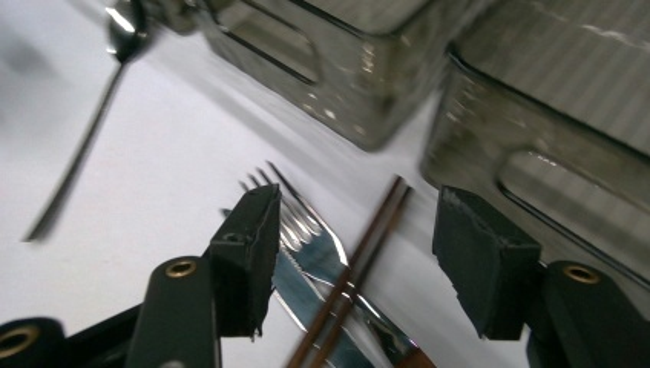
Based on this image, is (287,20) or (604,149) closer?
(604,149)

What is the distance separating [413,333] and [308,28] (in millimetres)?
135

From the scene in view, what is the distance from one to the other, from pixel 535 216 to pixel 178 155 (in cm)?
18.3

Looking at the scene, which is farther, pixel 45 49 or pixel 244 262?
pixel 45 49

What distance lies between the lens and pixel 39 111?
0.228 m

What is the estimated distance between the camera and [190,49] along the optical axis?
9.35 inches

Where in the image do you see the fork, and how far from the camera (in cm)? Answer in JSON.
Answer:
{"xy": [307, 236], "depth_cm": 16.3}

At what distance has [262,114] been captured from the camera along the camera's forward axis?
202mm

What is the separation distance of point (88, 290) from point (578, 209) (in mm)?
241

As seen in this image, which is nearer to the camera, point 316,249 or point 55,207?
point 316,249

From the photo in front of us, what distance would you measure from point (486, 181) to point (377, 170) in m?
0.057

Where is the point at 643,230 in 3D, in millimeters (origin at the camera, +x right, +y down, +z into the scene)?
(142, 21, 148)

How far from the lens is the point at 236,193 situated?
0.179 metres

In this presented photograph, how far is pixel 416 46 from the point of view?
13.5 cm

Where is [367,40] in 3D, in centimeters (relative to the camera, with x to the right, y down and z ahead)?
(1.5, -5.1, 11.9)

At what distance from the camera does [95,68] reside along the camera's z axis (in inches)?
9.49

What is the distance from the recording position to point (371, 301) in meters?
0.148

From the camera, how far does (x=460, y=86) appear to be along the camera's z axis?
11.0 cm
